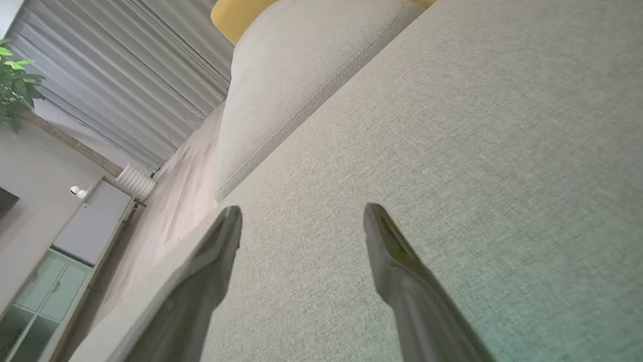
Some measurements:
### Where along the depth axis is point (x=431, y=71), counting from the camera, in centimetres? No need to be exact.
26

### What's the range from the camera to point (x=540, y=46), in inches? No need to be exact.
8

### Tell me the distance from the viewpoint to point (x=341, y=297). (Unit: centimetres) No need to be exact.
18

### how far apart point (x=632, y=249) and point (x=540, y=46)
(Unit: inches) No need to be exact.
6

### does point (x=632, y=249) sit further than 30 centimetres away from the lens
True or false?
False

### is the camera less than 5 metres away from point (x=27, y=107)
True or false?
True

